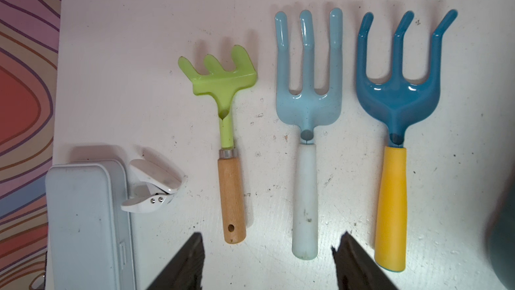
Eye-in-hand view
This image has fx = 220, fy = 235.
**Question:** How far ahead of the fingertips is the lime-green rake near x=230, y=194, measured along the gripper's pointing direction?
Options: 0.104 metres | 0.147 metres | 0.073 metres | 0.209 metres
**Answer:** 0.104 metres

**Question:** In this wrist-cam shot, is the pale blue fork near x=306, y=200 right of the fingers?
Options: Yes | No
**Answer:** Yes

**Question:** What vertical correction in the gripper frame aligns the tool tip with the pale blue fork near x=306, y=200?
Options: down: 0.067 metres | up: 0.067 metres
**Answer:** down: 0.067 metres

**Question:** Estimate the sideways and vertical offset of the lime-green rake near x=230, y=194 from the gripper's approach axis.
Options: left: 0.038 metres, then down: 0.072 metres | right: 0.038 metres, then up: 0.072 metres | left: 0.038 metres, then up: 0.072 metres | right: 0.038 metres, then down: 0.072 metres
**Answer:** left: 0.038 metres, then down: 0.072 metres

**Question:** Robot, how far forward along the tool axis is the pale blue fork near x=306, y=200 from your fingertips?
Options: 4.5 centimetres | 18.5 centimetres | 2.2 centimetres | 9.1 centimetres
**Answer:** 9.1 centimetres

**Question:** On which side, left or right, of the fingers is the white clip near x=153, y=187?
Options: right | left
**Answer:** left

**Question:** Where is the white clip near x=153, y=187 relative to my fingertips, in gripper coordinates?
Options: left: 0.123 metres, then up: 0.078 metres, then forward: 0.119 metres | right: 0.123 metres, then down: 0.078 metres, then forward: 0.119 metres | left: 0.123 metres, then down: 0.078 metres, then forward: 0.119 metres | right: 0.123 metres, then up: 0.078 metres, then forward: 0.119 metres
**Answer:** left: 0.123 metres, then down: 0.078 metres, then forward: 0.119 metres

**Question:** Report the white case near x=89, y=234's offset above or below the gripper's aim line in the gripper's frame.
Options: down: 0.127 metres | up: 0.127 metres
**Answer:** down: 0.127 metres

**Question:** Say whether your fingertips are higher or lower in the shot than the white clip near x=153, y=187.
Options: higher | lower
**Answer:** lower

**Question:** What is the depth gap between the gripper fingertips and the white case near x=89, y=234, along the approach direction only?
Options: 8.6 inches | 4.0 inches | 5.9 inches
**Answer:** 4.0 inches

